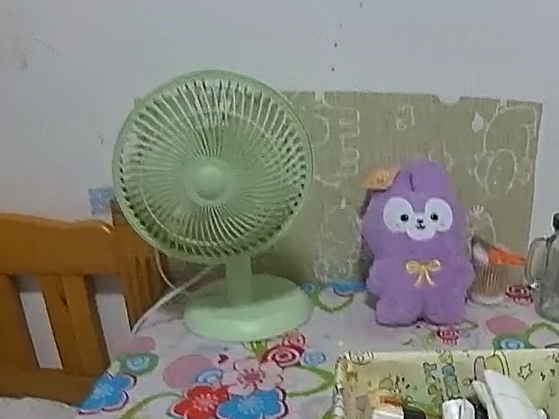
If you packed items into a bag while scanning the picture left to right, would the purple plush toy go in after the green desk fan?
yes
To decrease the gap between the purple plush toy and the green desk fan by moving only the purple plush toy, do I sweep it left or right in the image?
left
